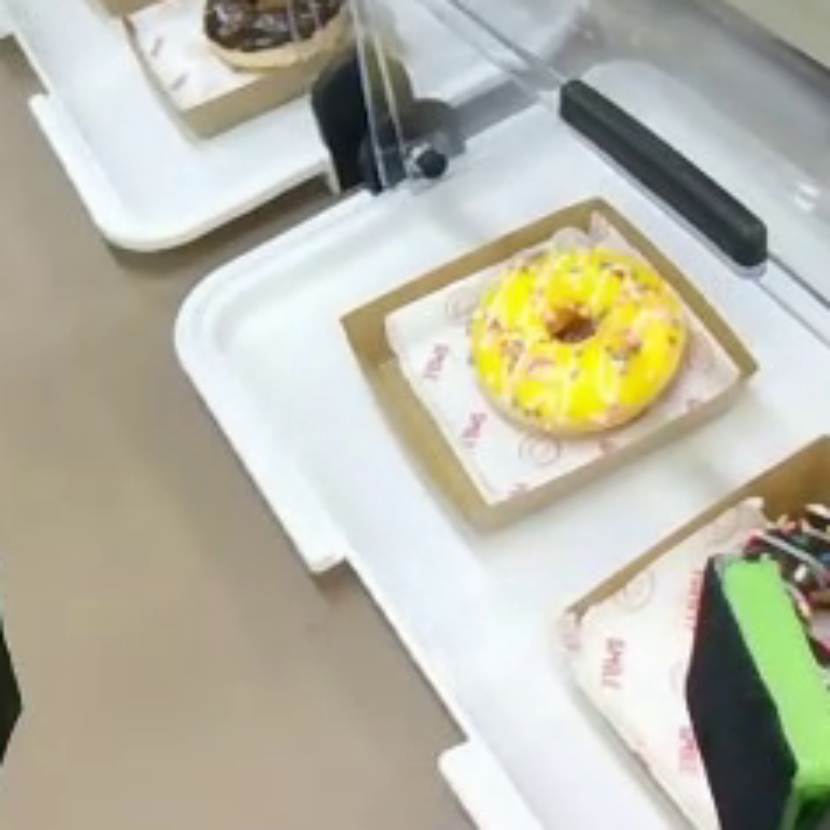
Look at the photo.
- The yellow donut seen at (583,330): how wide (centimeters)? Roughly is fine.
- Approximately 9 cm.
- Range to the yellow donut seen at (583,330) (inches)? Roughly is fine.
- The yellow donut seen at (583,330) sits about 22 in away.
